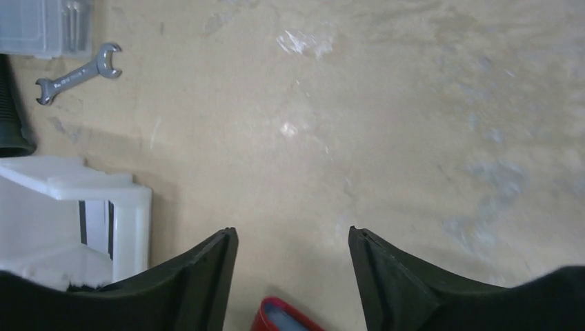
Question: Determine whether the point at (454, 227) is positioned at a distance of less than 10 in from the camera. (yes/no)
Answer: Yes

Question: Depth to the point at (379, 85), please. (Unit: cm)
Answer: That's 19.5 cm.

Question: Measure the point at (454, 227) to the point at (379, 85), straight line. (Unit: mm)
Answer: About 101 mm, straight-line.

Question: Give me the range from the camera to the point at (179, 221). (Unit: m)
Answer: Approximately 0.293 m.

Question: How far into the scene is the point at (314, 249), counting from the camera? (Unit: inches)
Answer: Roughly 9.0 in.

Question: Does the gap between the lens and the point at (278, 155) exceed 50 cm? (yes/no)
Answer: No

